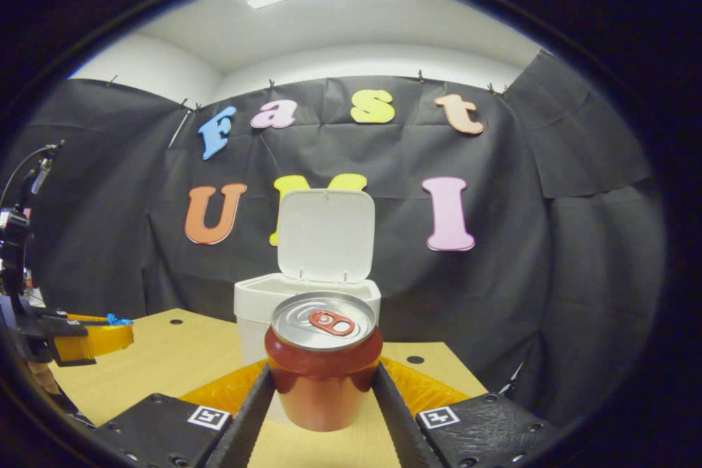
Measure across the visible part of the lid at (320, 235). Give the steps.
Real span ≈ 19.1 cm
Edges: (278, 234), (373, 237)
Span in the image = √((373 - 278)² + (237 - 234)²) = 95 px
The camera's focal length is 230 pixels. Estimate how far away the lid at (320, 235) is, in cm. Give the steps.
Distance = focal length × real span / span in the image = 230 × 19.1 / 95 = 46.2 cm
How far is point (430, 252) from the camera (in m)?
0.68
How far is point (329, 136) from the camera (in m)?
0.80
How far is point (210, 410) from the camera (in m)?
0.06
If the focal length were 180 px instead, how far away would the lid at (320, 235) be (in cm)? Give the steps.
Distance = focal length × real span / span in the image = 180 × 19.1 / 95 = 36.2 cm
